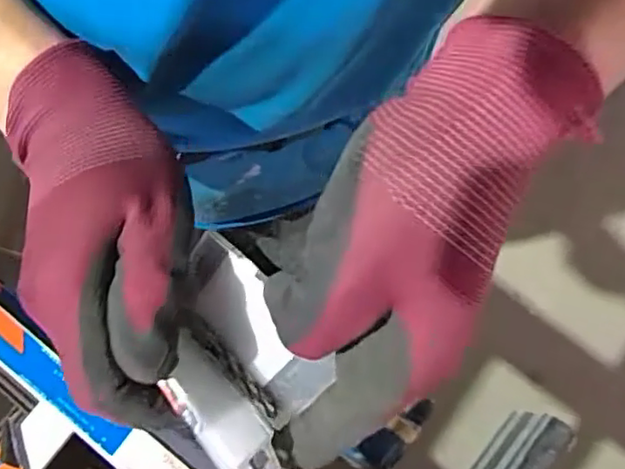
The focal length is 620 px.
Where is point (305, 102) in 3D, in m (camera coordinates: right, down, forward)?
(-0.006, -0.074, 0.350)

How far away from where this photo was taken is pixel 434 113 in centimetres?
22.1

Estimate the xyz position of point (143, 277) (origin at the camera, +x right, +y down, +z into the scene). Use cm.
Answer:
(-6.5, 1.7, 22.8)

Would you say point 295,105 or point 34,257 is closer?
point 34,257

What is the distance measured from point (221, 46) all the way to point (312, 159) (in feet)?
0.564

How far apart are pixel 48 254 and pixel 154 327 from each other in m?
0.054

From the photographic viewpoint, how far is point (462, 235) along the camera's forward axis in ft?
0.703

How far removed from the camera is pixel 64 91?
0.844 feet

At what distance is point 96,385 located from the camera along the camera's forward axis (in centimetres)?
22.4

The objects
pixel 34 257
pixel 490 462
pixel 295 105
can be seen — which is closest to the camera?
pixel 34 257

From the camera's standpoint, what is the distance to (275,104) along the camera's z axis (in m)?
0.345

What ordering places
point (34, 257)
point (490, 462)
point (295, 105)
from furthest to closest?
point (490, 462)
point (295, 105)
point (34, 257)

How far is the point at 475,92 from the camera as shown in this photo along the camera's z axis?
0.220 m

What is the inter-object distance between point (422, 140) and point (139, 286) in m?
0.113

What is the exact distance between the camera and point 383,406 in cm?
24.0

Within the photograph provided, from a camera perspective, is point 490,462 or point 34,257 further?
point 490,462

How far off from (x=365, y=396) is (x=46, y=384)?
0.234 meters

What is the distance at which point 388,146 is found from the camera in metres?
0.218

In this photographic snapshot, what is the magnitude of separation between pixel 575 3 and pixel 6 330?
0.349 metres

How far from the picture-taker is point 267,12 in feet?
0.898

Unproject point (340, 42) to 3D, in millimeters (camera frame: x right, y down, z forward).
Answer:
(11, -93, 306)

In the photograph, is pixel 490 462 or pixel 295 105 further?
pixel 490 462

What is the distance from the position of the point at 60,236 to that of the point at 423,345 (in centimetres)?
14.2
